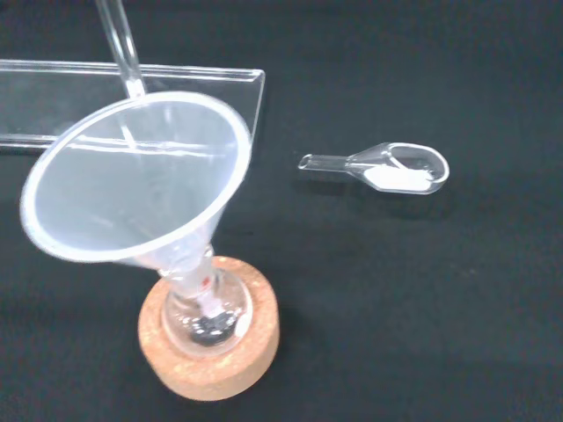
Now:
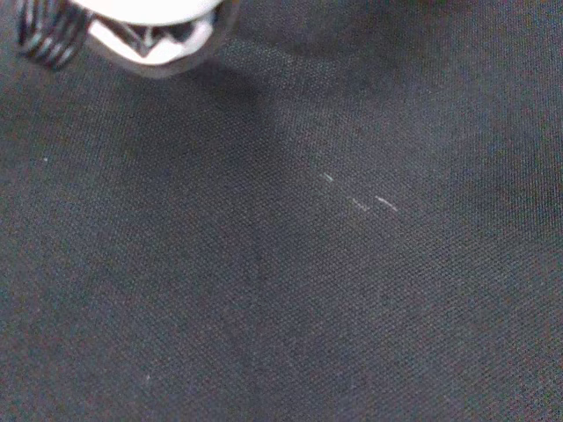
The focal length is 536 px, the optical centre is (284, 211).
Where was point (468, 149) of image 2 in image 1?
[506, 246]
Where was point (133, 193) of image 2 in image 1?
[390, 271]
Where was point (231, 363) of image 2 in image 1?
[436, 321]
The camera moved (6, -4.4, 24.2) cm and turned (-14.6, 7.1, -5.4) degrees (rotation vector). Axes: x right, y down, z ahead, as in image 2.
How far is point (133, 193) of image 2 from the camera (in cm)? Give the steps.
Same point in image 1: (390, 271)
Lens distortion: small
Without the rotation = (390, 271) rotated by (14.6, -7.1, 5.4) degrees = (323, 140)
Parallax in x = 323 - 133 = 190 px
Pixels from centre = 323 - 284 = 39 px
Depth = (focal length · move right - pixels from centre · move ahead) / parallax = (536 · 6 - 39 · 24.2) / 190 = (3216 - 943.8) / 190 = 2272.2 / 190 = 12.0 cm
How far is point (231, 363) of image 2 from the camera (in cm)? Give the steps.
Same point in image 1: (436, 321)
Lens distortion: small
Without the rotation = (436, 321) rotated by (14.6, -7.1, 5.4) degrees = (360, 192)
Parallax in y = 192 - 363 = -171 px
Pixels from centre = 192 - 211 = -19 px
Depth = (focal length · move down - pixels from centre · move ahead) / parallax = (536 · (-4.4) - (-19) · 24.2) / (-171) = (-2358.4 - (-459.8)) / (-171) = -1898.6 / (-171) = 11.1 cm
